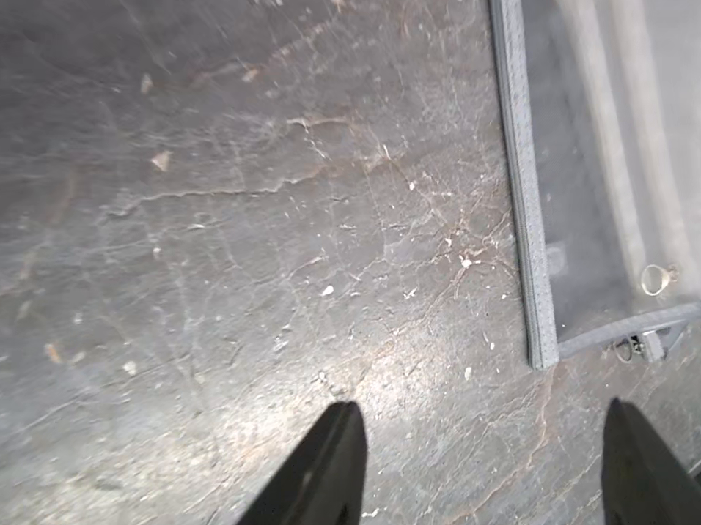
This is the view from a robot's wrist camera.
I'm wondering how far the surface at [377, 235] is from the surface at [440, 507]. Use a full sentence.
The surface at [440, 507] and the surface at [377, 235] sit about 13.9 cm from each other.
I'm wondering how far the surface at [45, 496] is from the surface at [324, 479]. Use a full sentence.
The surface at [324, 479] and the surface at [45, 496] sit about 14.9 cm from each other.
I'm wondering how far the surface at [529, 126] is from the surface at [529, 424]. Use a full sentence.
The surface at [529, 424] and the surface at [529, 126] sit about 16.0 cm from each other.
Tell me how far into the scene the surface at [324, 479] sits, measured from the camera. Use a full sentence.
Looking through the camera, the surface at [324, 479] is about 8.4 cm away.
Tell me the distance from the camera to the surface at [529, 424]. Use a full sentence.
Along the camera's viewing axis, the surface at [529, 424] is 27.7 cm out.
